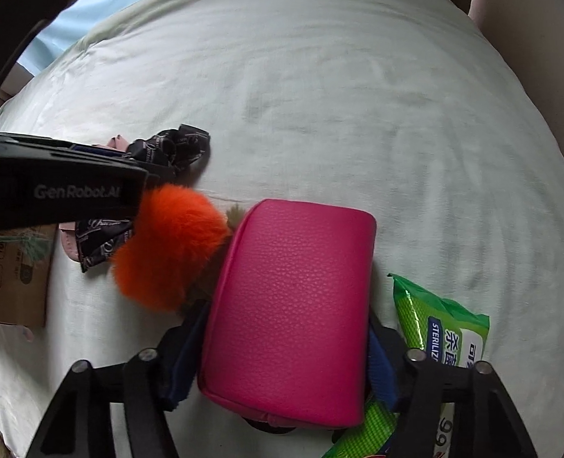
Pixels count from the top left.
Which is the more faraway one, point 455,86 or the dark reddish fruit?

The camera can't see the dark reddish fruit from here.

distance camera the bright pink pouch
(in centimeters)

The image puts the bright pink pouch at a depth of 8.7cm.

